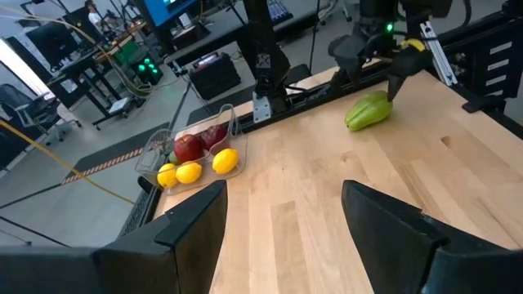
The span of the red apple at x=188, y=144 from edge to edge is 6.9cm.
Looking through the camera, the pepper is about 54.2cm away.
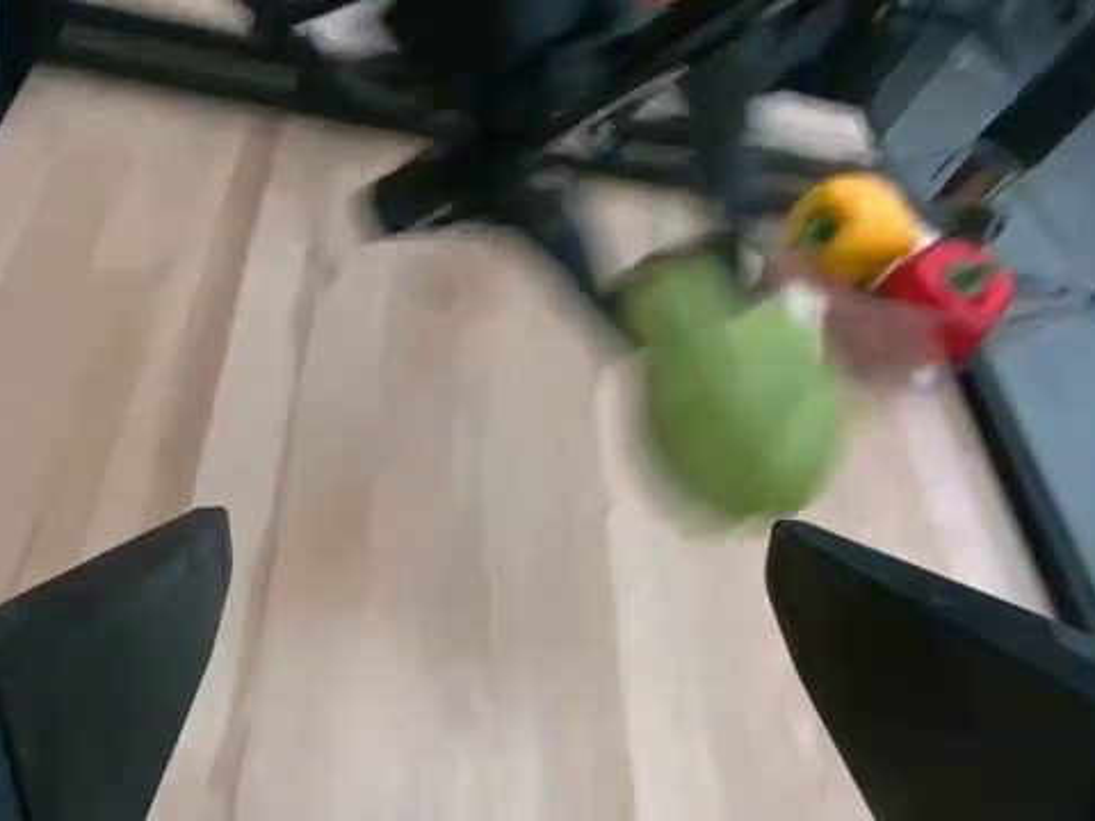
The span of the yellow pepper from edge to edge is 8.2cm.
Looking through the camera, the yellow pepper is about 54.0cm away.
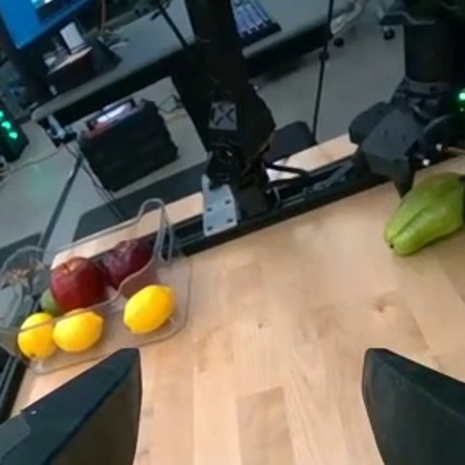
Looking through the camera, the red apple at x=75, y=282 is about 66.8cm away.
